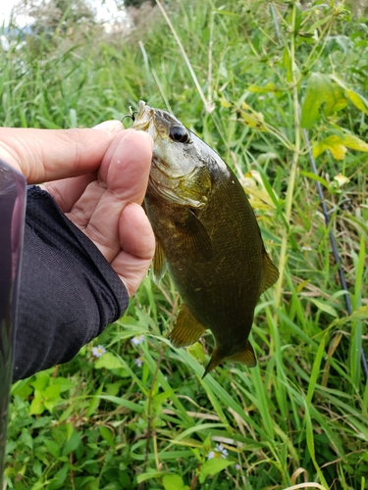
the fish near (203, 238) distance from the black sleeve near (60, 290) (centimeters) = 8.1
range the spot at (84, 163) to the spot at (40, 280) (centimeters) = 6.8
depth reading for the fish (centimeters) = 37.8
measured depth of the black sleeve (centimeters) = 35.0
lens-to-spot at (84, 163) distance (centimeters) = 36.9
